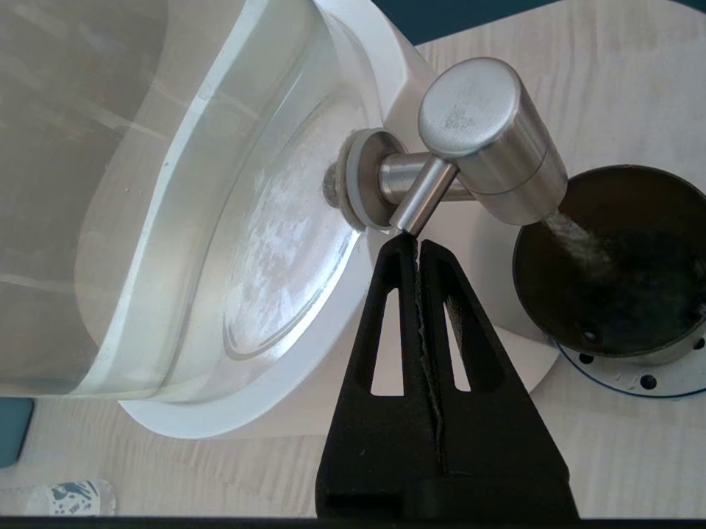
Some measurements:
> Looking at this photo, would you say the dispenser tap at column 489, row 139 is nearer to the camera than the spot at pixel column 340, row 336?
Yep.
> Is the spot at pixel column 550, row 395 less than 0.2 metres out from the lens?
Nope.
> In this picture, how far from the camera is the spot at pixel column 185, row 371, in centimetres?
17.8 centimetres.
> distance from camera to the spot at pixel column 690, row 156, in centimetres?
30.8 centimetres.
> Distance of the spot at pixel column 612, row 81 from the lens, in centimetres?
34.9 centimetres.
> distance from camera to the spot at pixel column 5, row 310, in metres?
0.123 metres.
